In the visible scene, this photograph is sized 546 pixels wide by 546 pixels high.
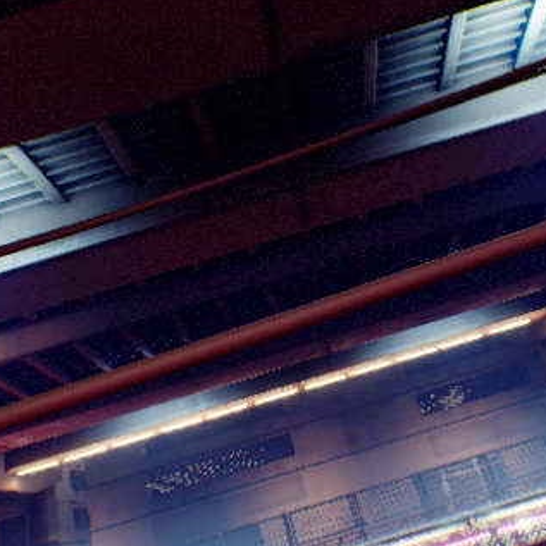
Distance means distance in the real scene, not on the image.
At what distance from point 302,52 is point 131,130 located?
4.40 metres

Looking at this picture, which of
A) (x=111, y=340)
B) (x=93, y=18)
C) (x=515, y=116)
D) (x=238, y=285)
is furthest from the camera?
(x=111, y=340)

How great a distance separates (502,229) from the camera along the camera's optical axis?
2094 cm

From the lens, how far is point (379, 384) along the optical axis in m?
41.9

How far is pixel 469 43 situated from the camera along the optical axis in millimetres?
11457

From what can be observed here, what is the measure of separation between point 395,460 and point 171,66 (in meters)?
37.0

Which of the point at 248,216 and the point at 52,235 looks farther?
the point at 248,216

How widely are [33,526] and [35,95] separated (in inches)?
1149

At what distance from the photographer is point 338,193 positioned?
12361 mm

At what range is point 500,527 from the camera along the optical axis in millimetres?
18105

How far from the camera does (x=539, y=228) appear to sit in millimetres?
949

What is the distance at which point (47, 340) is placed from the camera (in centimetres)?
1953

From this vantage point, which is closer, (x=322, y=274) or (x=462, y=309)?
(x=322, y=274)

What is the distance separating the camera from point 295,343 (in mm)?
21819

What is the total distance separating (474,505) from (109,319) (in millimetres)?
12889

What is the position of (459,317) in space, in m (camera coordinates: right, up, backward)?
(9.11, -2.14, -26.81)

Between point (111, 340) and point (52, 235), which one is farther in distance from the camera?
point (111, 340)

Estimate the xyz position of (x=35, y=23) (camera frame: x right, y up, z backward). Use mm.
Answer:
(-2989, 3161, -6909)

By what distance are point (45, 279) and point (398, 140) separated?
27.5 feet

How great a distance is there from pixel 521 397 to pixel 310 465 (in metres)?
16.1

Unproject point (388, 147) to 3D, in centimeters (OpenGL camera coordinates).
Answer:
(248, 270, -1164)

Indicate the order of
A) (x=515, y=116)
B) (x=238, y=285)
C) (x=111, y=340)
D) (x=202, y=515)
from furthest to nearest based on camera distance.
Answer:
(x=202, y=515), (x=111, y=340), (x=238, y=285), (x=515, y=116)

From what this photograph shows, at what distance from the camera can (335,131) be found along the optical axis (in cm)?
1199
